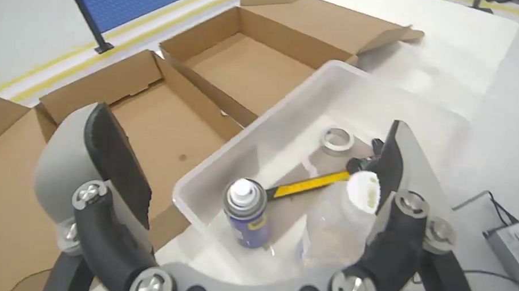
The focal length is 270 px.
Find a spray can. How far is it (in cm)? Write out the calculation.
Pixel: (246, 200)
Opposite edges: (226, 214), (265, 212)
Size in pixels = √((265 - 226)² + (214 - 212)²) = 39 px
Physical size ≈ 3.7 cm
Distance from the camera = focal length × physical size / size in pixels = 270 × 3.7 / 39 = 25.6 cm
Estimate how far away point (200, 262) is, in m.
0.32
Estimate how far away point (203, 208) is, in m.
0.33
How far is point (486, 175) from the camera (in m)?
1.10
